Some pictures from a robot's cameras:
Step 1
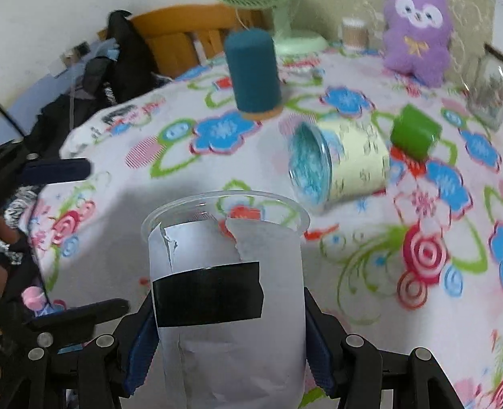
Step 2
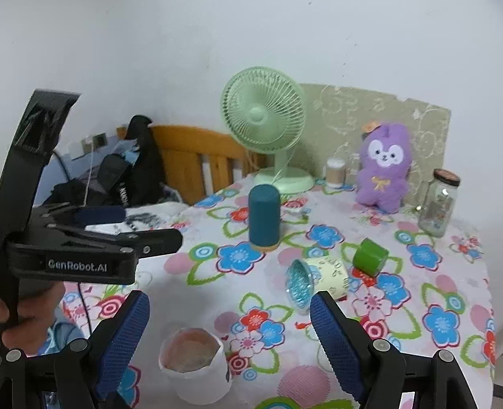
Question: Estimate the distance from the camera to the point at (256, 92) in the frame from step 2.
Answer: about 20.2 in

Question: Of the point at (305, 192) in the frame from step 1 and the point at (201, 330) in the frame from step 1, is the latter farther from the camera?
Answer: nope

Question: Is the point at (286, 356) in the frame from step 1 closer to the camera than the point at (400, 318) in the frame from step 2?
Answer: yep

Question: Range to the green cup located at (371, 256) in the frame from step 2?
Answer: about 13.8 in

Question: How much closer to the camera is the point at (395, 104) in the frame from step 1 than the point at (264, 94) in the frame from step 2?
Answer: 8.5 in

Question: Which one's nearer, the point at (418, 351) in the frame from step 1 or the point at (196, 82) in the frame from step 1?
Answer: the point at (418, 351) in the frame from step 1

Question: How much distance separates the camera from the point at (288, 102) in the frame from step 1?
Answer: about 12.3 in

